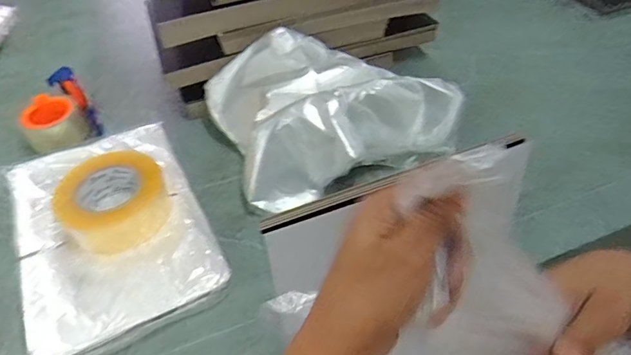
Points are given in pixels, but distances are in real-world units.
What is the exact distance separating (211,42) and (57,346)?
44.9cm

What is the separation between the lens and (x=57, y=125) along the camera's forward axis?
691 millimetres

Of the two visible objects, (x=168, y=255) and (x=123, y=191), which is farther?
(x=123, y=191)

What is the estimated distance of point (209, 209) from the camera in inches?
23.94

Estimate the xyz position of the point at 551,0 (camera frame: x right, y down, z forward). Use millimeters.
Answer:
(552, -415, 1037)

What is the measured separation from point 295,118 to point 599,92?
1.987 feet

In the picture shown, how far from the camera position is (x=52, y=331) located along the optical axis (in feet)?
1.56

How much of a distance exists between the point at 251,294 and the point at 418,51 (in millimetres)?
597

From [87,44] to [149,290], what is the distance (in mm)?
658

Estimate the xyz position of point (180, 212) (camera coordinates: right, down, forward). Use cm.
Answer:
(-18.1, 4.7, 59.5)

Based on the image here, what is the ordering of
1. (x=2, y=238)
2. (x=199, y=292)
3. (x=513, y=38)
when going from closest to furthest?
1. (x=199, y=292)
2. (x=2, y=238)
3. (x=513, y=38)

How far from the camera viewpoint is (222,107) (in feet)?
2.19

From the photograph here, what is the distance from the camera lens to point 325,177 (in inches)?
23.65

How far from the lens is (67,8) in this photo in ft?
3.36

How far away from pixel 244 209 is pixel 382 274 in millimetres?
410

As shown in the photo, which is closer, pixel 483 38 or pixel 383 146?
pixel 383 146

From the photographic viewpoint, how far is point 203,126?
29.24 inches

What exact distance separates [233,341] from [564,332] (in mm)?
339

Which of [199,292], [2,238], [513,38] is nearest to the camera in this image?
[199,292]

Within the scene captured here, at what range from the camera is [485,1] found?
103.5 cm

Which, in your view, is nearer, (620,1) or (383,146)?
(383,146)

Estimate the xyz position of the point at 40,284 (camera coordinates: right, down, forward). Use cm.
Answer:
(-32.0, 12.5, 51.5)

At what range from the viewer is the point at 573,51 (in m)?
0.93
